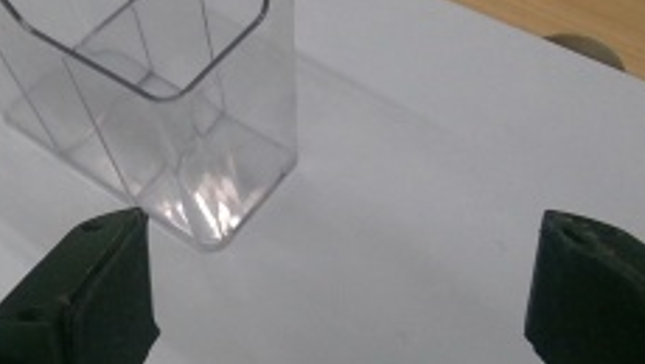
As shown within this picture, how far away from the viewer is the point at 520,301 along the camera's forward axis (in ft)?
0.736

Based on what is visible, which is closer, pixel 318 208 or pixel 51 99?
pixel 51 99

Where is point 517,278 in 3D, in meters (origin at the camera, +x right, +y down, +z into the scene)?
(0.073, 0.037, 0.229)

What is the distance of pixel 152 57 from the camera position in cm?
22.2

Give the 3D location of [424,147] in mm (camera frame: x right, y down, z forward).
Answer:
(43, -14, 263)

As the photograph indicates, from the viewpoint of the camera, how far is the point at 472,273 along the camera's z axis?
23.0 centimetres

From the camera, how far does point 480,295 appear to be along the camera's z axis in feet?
0.739

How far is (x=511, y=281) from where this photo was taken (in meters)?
0.229

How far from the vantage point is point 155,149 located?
185 mm

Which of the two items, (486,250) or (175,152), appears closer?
(175,152)

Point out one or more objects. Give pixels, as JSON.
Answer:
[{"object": "clear upright organizer", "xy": [121, 57]}]

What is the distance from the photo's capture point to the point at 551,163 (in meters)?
0.259

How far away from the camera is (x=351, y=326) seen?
0.715ft

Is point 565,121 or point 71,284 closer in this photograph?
point 71,284

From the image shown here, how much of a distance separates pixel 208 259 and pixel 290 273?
3.2 centimetres

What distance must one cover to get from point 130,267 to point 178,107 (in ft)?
0.280

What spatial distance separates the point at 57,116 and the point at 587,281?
192 millimetres

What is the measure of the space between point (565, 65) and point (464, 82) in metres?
0.049
